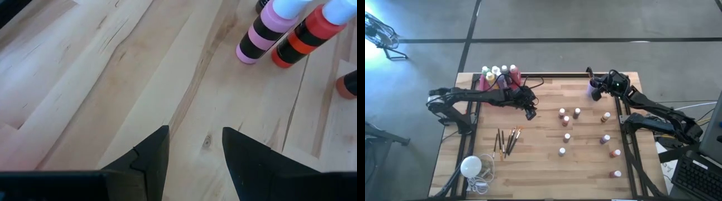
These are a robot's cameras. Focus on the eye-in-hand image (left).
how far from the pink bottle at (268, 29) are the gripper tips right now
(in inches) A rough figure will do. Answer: 5 inches
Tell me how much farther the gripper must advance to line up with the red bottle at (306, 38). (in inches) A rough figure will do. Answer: 4 inches
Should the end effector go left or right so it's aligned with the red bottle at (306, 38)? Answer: right
